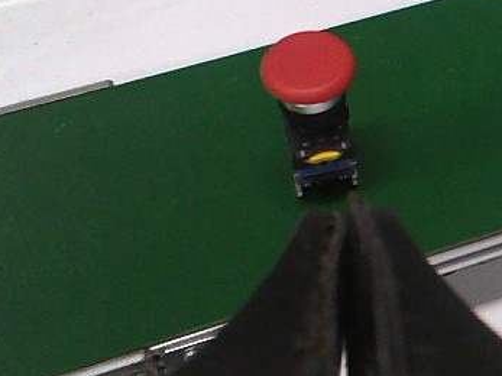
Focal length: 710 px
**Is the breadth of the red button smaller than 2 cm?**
no

